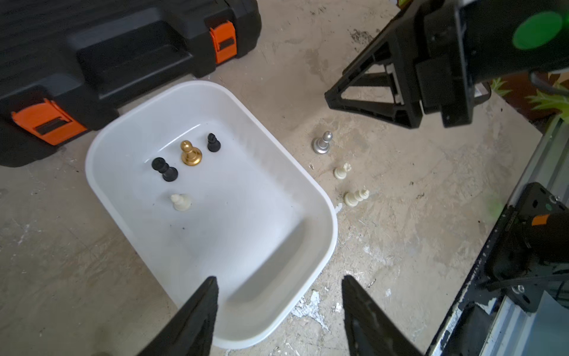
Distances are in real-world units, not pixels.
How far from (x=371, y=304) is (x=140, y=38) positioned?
1.132 feet

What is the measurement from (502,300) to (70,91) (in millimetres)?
583

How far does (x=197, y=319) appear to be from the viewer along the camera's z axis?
7.2 centimetres

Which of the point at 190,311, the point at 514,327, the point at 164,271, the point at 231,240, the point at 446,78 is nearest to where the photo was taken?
the point at 190,311

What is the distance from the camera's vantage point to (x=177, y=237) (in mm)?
235

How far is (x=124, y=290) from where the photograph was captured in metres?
0.214

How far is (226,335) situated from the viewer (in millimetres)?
167

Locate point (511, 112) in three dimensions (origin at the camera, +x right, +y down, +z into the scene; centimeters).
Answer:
(46.8, -12.0, 40.7)

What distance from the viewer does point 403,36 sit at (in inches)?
4.54

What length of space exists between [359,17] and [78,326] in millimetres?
633

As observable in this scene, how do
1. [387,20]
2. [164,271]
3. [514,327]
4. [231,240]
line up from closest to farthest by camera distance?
[164,271] → [231,240] → [514,327] → [387,20]

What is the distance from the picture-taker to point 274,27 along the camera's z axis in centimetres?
37.9

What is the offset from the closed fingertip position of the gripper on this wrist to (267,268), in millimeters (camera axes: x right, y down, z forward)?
(-18, 55, 145)

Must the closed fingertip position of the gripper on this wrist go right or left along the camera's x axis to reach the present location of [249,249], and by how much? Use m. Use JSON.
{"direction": "left", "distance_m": 0.040}

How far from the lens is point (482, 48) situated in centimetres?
11.2

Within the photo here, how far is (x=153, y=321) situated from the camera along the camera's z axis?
0.210 metres

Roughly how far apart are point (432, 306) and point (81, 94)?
18.89 inches

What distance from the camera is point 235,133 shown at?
0.932ft

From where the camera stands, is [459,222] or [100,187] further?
[459,222]

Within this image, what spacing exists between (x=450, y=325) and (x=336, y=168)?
0.775 feet

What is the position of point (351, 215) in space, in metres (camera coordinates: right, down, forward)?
(0.098, 0.053, 0.282)

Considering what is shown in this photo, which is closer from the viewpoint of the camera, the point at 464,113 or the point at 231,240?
the point at 464,113

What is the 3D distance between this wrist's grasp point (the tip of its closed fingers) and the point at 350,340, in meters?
0.035

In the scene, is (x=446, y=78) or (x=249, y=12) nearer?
(x=446, y=78)

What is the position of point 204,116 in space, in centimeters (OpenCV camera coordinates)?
(-10.8, -7.6, 27.7)

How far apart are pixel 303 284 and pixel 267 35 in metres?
0.386

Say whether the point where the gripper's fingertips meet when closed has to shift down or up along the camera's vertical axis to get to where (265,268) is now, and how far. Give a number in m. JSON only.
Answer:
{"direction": "down", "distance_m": 0.055}
